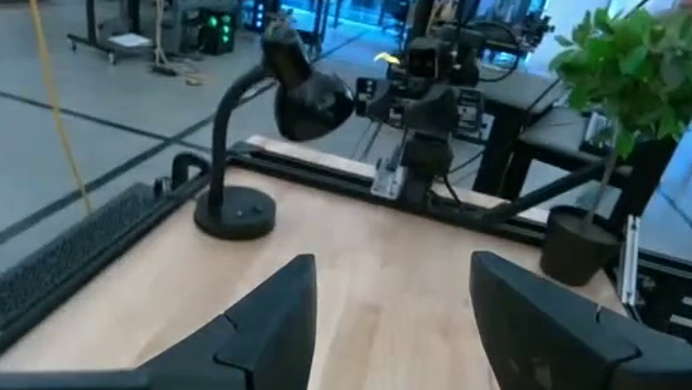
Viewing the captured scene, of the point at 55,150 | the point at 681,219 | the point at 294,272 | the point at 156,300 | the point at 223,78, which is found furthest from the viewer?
the point at 223,78

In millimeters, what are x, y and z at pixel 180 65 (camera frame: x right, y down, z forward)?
(-1621, -1263, 4441)

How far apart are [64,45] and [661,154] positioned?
5.056 m

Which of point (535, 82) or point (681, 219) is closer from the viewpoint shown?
point (535, 82)

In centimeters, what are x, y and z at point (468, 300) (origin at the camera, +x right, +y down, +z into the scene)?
(17.7, 15.2, 66.4)

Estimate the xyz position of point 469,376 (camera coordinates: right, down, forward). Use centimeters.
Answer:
(14.5, 21.2, 53.6)

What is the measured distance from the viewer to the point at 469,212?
0.873 meters

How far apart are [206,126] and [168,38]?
1.964 meters

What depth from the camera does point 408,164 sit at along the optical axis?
83.3cm

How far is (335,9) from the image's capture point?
5.301m

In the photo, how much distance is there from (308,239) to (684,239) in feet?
10.399

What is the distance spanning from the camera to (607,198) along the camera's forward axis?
0.813 meters

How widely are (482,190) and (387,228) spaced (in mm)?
667

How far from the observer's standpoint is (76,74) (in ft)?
12.345

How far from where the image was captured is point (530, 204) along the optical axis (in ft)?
2.673

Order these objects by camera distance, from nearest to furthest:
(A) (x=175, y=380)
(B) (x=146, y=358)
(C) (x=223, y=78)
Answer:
(A) (x=175, y=380) → (B) (x=146, y=358) → (C) (x=223, y=78)

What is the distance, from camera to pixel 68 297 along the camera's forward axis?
526 millimetres

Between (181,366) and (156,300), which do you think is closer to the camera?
(181,366)

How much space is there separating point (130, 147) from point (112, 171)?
325 millimetres

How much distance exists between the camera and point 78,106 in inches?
125.41

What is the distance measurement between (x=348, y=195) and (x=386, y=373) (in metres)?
0.418

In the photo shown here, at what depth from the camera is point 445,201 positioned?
903mm

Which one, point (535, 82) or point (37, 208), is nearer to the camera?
point (535, 82)
